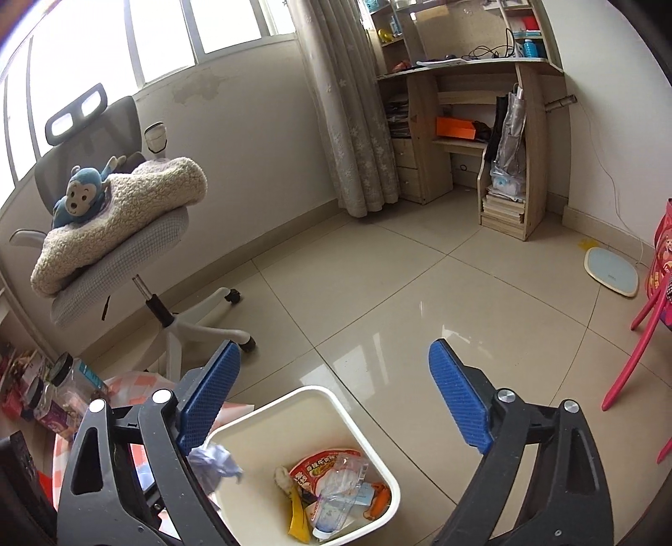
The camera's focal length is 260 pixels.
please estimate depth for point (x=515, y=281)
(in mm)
approximately 709 millimetres

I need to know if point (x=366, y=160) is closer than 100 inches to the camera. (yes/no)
yes

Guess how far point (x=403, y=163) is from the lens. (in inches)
approximately 48.2 inches

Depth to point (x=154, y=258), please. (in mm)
approximately 477 millimetres

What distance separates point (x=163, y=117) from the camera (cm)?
approximately 82.3 centimetres

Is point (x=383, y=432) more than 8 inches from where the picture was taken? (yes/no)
yes

